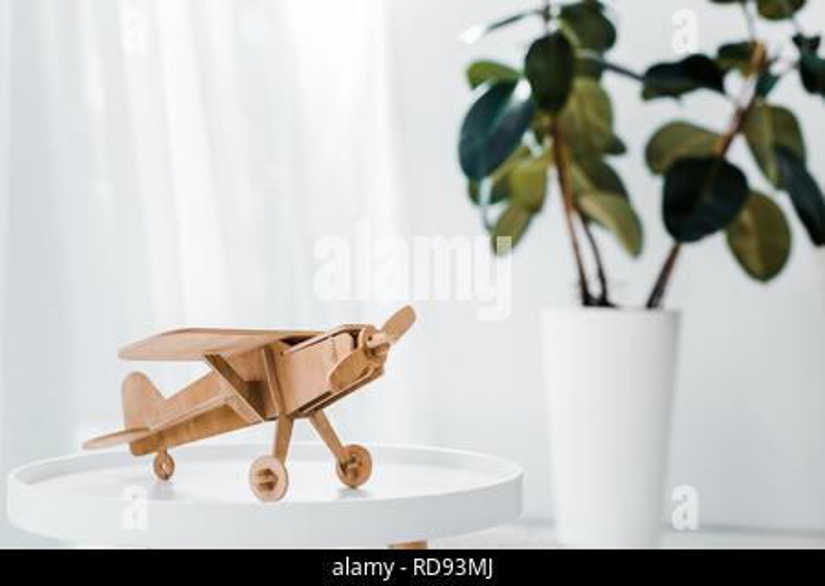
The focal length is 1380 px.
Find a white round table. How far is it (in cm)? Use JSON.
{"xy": [250, 520], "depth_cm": 114.6}
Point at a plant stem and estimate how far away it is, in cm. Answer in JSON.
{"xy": [721, 154], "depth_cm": 201.4}
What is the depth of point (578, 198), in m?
2.212
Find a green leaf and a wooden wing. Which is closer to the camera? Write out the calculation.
Green leaf: at (492, 129), depth: about 194.8 cm
Wooden wing: at (206, 343), depth: about 129.7 cm
Compare the depths: 129.7 < 194.8
Answer: wooden wing
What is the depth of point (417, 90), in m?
2.718
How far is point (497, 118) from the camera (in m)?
1.960
